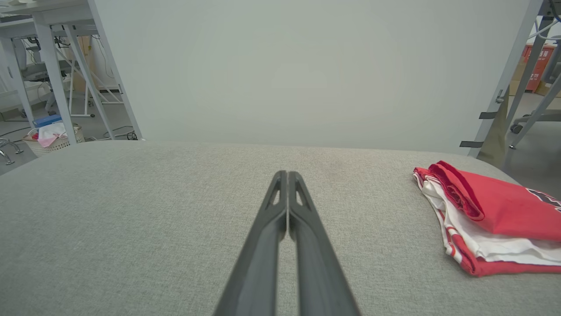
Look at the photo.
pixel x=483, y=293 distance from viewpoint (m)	0.197
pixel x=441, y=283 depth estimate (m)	0.208
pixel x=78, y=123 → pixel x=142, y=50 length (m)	1.923
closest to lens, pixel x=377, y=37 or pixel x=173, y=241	pixel x=173, y=241
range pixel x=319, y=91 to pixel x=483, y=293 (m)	0.564
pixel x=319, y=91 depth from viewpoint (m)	0.647
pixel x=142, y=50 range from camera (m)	0.686
